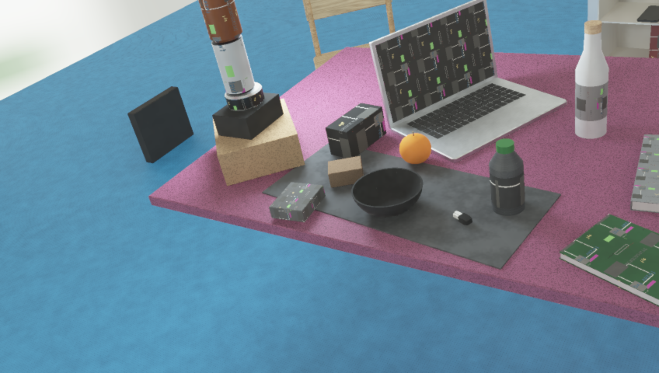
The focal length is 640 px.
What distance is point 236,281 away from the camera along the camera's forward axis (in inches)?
99.56

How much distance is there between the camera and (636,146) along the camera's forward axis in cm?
123.9

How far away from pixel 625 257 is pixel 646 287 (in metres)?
0.07

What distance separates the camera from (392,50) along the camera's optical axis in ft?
4.66

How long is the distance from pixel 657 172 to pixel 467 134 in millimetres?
389

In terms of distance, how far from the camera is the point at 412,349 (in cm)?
205.8

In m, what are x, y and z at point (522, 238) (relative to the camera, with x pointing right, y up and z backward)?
(0.322, -0.086, -1.069)

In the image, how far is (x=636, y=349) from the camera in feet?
6.21

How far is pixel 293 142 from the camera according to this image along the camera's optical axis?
1.39 m

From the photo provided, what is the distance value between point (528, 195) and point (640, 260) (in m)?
0.25

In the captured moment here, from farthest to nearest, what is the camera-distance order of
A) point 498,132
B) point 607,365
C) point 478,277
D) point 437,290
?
point 437,290 > point 607,365 > point 498,132 > point 478,277

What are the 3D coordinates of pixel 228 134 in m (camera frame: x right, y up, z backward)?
(-0.225, 0.116, -1.433)

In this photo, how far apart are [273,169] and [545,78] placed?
70.6 centimetres

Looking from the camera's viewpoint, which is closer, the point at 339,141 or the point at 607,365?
the point at 339,141

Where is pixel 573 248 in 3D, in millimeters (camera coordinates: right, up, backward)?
(383, -97, -1009)

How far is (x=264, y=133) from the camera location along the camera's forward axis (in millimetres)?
1418

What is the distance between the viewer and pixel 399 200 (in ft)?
4.02

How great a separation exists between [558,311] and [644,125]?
0.94 m

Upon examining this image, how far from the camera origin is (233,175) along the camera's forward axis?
140.0 centimetres

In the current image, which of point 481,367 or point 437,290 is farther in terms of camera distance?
point 437,290

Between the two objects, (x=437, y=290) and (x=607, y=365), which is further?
(x=437, y=290)

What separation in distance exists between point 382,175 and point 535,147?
32.5 cm

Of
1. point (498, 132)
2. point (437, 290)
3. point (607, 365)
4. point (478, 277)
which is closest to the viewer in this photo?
point (478, 277)
